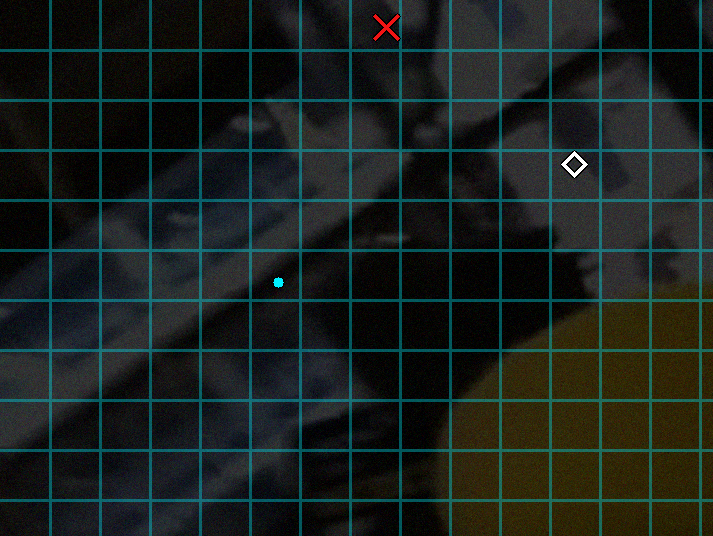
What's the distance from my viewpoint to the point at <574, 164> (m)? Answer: 3.19 m
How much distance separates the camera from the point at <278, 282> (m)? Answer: 3.34 m
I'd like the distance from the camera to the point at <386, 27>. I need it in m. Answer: 3.25 m
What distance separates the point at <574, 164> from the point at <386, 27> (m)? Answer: 0.61 m
